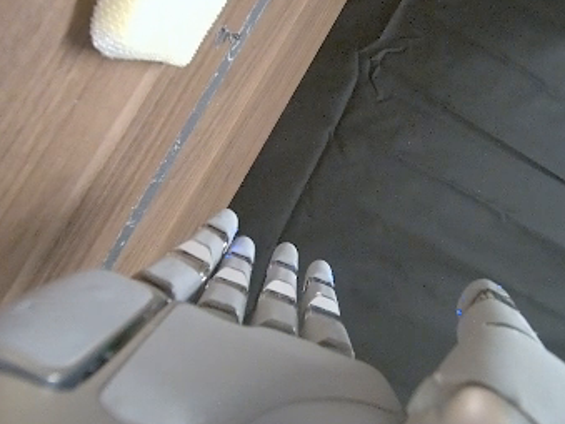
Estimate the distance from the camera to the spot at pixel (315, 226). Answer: Depth: 21.3 inches.
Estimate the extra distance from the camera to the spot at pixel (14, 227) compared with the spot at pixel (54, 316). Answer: 4.7 inches.
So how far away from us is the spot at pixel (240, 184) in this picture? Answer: I'd say 21.6 inches.
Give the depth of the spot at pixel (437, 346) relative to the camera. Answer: Approximately 20.8 inches.
